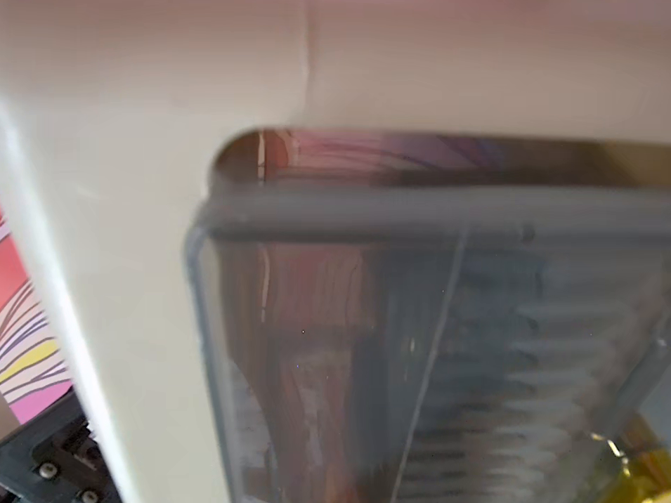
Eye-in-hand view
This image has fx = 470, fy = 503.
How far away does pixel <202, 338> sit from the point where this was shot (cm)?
7.3 centimeters
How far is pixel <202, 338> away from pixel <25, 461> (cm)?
19.3 centimeters
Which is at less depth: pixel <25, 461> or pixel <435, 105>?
pixel <435, 105>
